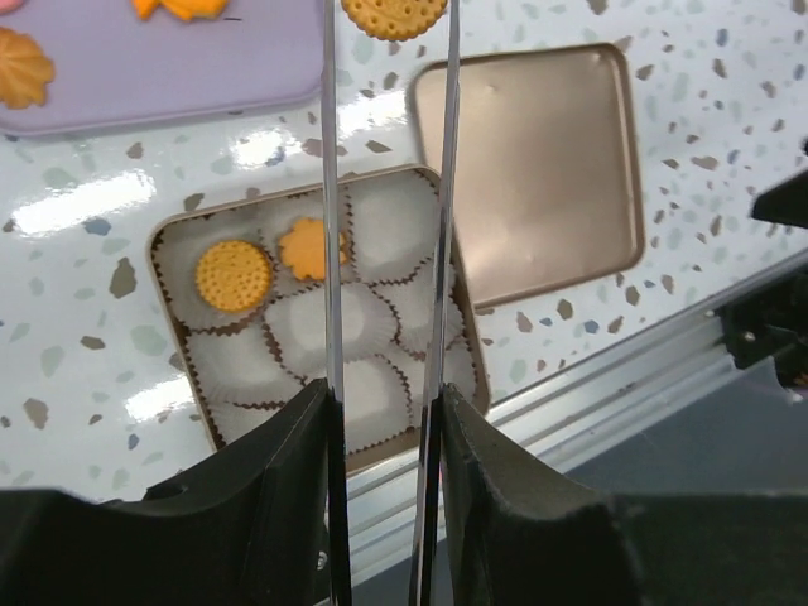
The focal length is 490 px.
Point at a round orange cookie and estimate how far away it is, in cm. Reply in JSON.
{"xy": [234, 272], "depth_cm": 31.7}
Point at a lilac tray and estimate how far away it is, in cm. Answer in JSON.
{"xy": [128, 70], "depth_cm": 29.9}
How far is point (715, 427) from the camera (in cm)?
48.7
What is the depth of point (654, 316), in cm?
45.2
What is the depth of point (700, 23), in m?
0.423
